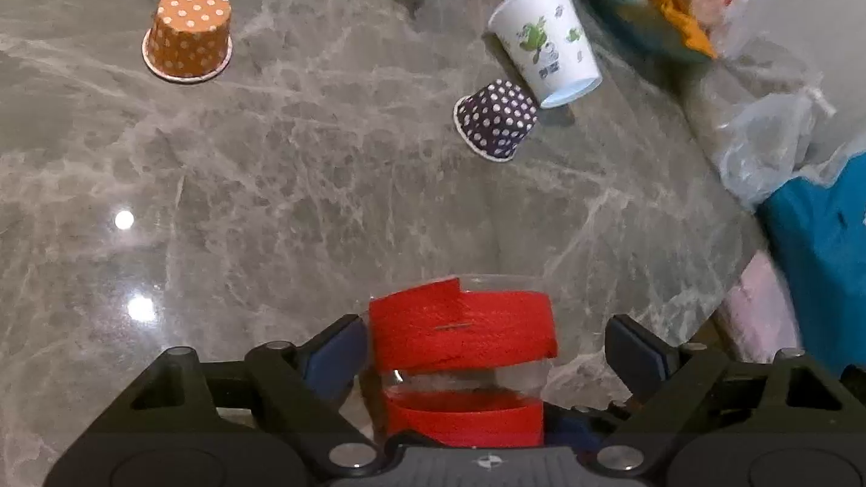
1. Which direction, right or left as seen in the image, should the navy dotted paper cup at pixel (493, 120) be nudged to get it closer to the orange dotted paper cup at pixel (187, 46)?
left
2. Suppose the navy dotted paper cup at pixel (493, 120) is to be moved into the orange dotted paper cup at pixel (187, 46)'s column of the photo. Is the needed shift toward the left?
yes
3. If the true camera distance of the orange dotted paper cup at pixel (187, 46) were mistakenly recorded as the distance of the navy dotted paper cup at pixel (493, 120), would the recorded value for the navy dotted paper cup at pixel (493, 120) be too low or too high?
too low
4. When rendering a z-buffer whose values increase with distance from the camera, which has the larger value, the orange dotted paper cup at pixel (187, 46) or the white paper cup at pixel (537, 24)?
the white paper cup
